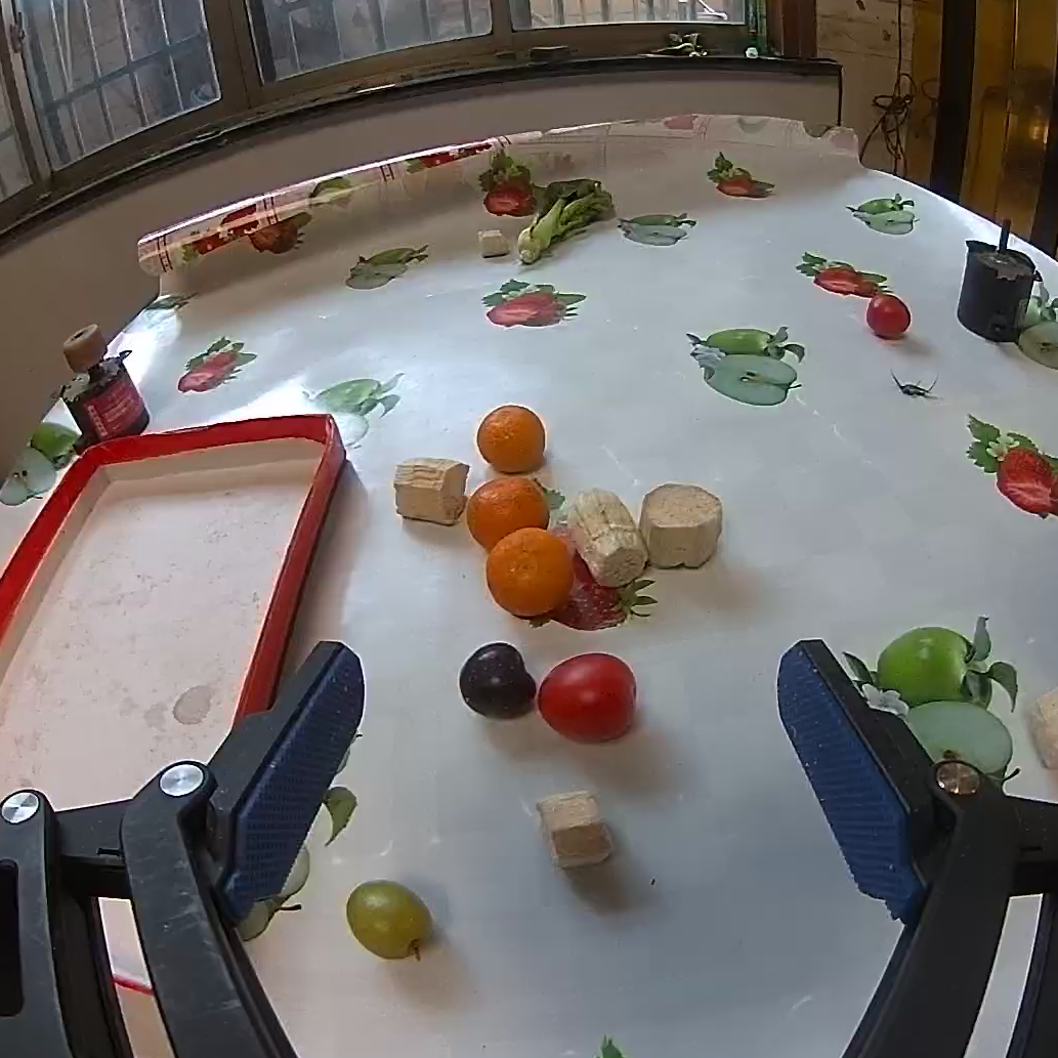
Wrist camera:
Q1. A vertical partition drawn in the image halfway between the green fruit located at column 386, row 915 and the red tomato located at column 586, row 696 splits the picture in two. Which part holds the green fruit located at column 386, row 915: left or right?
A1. left

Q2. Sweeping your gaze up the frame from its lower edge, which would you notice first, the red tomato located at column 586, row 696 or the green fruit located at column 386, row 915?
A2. the green fruit

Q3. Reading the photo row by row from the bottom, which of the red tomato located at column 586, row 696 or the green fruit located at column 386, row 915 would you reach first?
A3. the green fruit

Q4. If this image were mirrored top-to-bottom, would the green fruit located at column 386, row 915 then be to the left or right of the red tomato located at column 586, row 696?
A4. left

